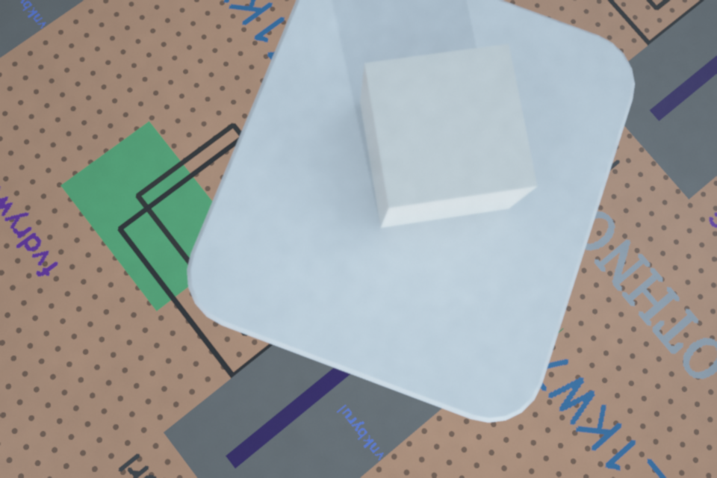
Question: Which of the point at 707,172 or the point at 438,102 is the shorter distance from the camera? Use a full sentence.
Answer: In the comparison between the point at 707,172 and the point at 438,102, the closer to the camera is the point at 438,102.

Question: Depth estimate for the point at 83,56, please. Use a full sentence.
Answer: Measured from the camera, the point at 83,56 is 35.6 cm away.

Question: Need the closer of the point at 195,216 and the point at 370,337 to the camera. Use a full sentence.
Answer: For the point at 195,216 versus the point at 370,337, closer to the camera is the point at 370,337.

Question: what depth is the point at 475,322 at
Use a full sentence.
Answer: The distance from the camera to the point at 475,322 is 14.8 cm.

